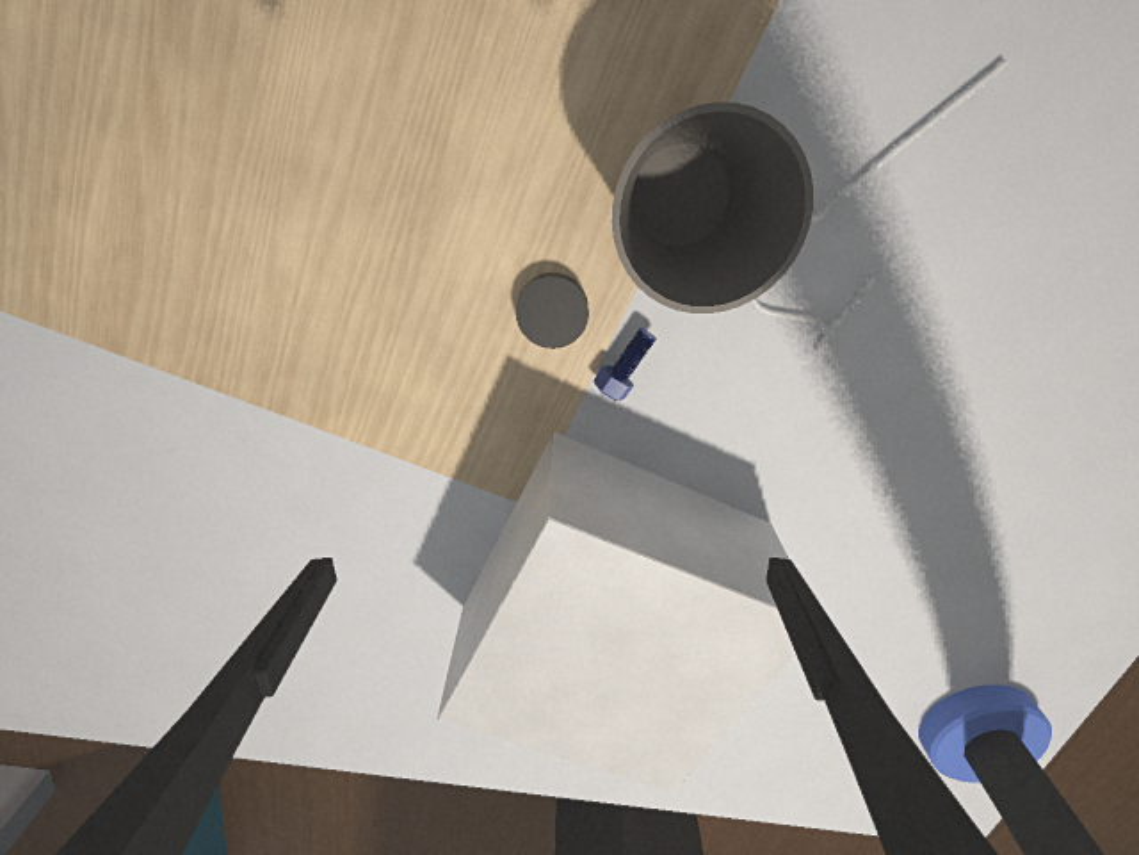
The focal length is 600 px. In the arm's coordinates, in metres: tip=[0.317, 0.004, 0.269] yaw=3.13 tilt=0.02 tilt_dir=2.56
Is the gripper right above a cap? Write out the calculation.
Cap: pixel (552, 310)
Going straight down, the gripper lands at: (562, 316)
Gap right in the picture ≈ -0.006 m
Gap up in the picture ≈ 0.004 m
Picture right, in the arm's axes = (cos(yaw), sin(yaw)) = (cos(3.13), sin(3.13)) = (-1.000, 0.012)
Picture up, in the arm's axes = (-sin(yaw), cos(yaw)) = (-0.012, -1.000)
Move = gap right × picture right + gap up × picture up = -0.006 × (-1.000, 0.012) + 0.004 × (-0.012, -1.000) = (0.006, -0.004) m
Goal = tip + move = (0.317, 0.004) + (0.006, -0.004) = (0.323, 0.000) m
Length of the move = √(0.006² + (-0.004)²) = 0.007 m
Lined up (within 0.02 m)? 0.007 < 0.02, so yes
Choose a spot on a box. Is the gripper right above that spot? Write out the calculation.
Box: pixel (618, 620)
Going straight down, the gripper lands at: (562, 316)
Gap right in the picture ≈ 0.026 m
Gap up in the picture ≈ -0.139 m
Picture right, in the arm's axes = (cos(yaw), sin(yaw)) = (cos(3.13), sin(3.13)) = (-1.000, 0.012)
Picture up, in the arm's axes = (-sin(yaw), cos(yaw)) = (-0.012, -1.000)
Move = gap right × picture right + gap up × picture up = 0.026 × (-1.000, 0.012) + (-0.139) × (-0.012, -1.000) = (-0.024, 0.139) m
Goal = tip + move = (0.317, 0.004) + (-0.024, 0.139) = (0.293, 0.143) m
Length of the move = √((-0.024)² + 0.139²) = 0.141 m
Lined up (within 0.02 m)? 0.141 ≥ 0.02, so no
